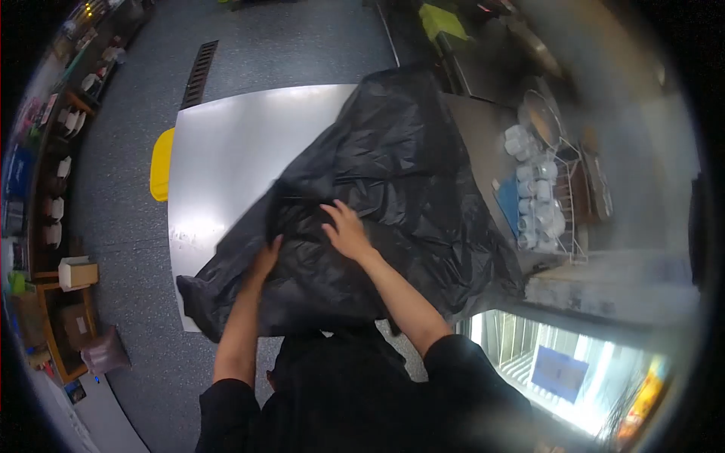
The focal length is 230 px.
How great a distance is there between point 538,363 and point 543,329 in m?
0.227

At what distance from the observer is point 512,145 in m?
0.759

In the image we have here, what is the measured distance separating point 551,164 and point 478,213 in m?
0.403

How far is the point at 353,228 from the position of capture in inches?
22.23

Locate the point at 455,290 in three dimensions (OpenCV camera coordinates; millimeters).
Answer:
(342, 196, 694)

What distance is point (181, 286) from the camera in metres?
0.449

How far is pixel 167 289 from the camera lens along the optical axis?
1.219 metres

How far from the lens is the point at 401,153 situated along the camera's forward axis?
2.235ft

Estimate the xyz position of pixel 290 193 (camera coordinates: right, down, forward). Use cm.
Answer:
(-16.7, -10.2, 62.3)

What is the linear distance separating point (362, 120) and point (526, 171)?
716 mm

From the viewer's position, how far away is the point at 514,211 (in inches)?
31.35

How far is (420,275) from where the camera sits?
693 mm

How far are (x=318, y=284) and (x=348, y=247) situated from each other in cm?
18.1

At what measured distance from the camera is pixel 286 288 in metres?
0.644

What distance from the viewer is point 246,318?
1.395 ft

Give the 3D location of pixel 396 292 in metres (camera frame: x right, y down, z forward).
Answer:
(0.089, 0.122, 0.444)

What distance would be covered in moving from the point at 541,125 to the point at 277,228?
1.480 metres
